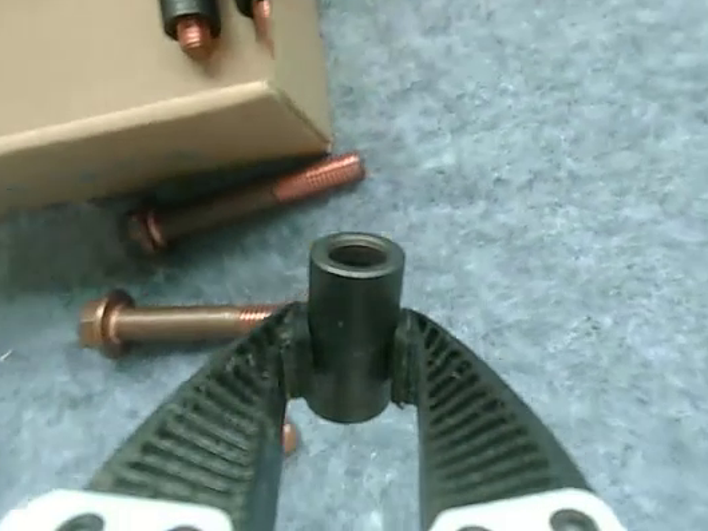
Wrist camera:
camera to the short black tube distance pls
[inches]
4.4 in
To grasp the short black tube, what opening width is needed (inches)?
0.7 in
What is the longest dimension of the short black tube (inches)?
1.5 in
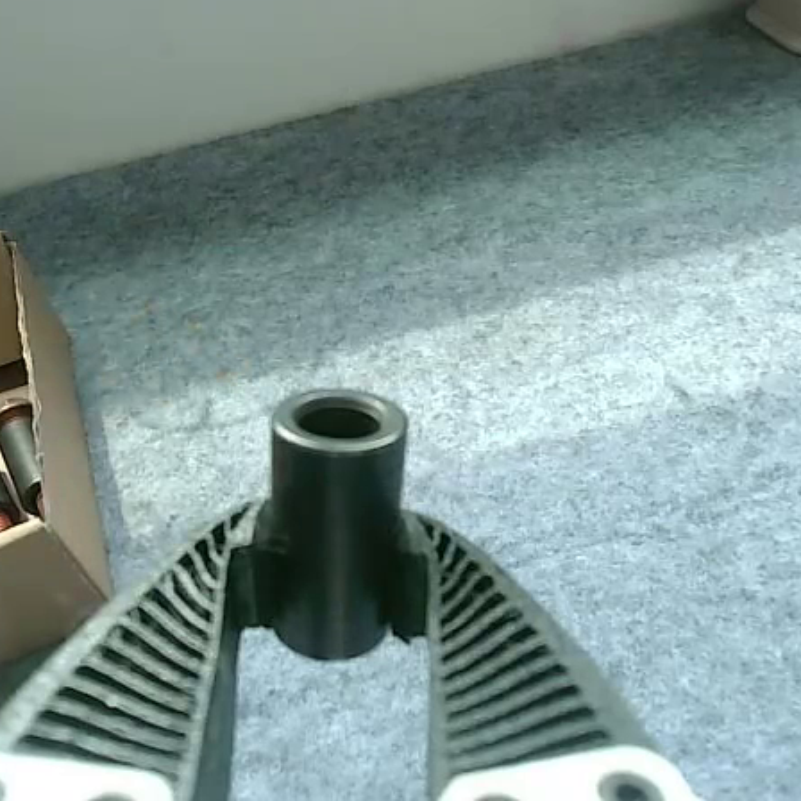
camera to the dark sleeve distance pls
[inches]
4.4 in
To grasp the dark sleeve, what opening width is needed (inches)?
0.9 in
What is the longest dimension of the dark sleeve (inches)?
1.6 in
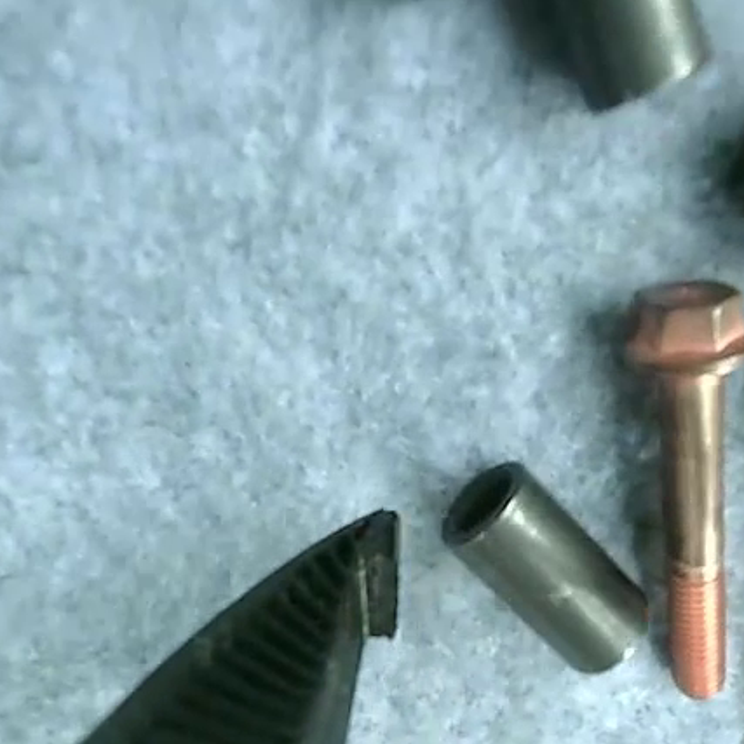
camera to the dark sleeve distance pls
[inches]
4.8 in
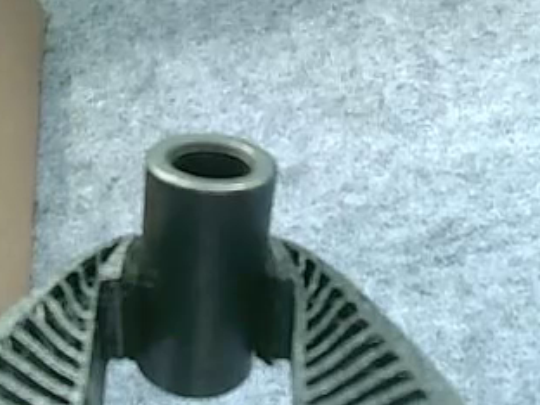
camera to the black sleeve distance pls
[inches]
4.1 in
